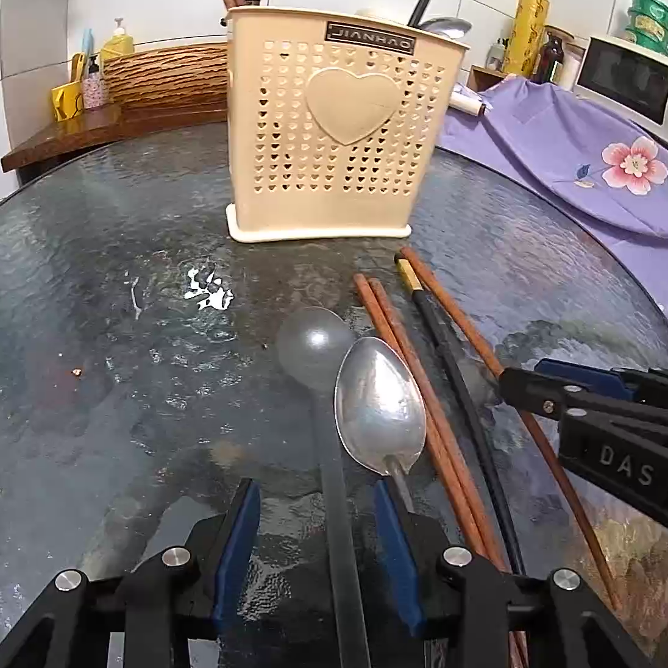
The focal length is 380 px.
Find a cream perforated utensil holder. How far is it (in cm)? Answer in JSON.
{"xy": [338, 105], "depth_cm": 16.5}
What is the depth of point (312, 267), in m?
0.221
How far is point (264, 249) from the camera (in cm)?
22.9
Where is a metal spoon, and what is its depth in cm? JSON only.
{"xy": [379, 407], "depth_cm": 14.0}
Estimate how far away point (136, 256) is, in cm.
21.5
